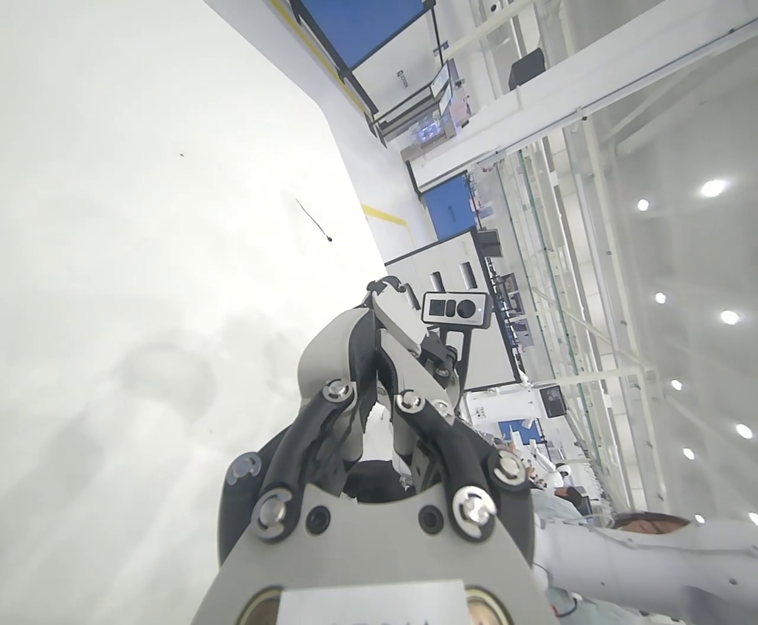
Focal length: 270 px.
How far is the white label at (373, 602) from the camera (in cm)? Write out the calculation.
Physical span ≈ 3.3 cm
Endpoints: (280, 602), (465, 602)
Span in the image = 465 - 280 = 185 px
Distance = focal length * physical span / span in the image = 270 * 3.3 / 185 = 4.8 cm
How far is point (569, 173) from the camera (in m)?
3.494
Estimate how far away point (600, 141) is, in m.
3.041
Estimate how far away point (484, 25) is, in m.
2.699
